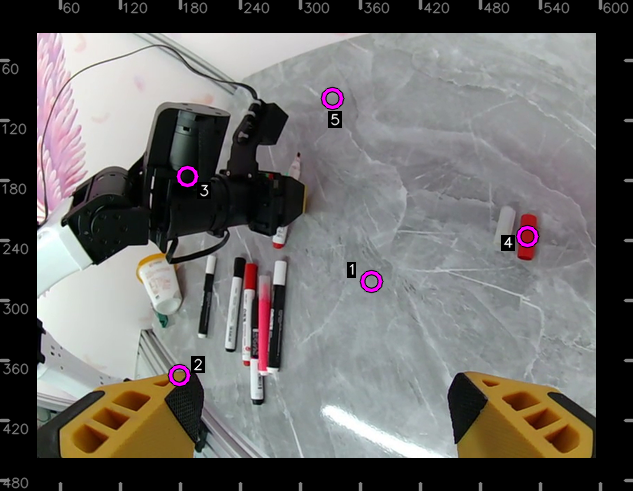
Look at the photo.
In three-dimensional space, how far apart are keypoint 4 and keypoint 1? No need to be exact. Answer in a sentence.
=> Going straight from keypoint 4 to keypoint 1 covers 167mm.
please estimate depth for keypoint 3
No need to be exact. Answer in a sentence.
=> From the lens, keypoint 3 is about 223mm away.
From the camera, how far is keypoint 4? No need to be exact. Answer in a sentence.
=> The distance from the camera to keypoint 4 is 207mm.
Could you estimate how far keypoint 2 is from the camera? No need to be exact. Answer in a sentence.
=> Looking through the camera, keypoint 2 is about 83mm away.
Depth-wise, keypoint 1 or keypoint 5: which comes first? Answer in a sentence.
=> Comparing how far keypoint 1 and keypoint 5 are from the camera, the nearer is keypoint 1.
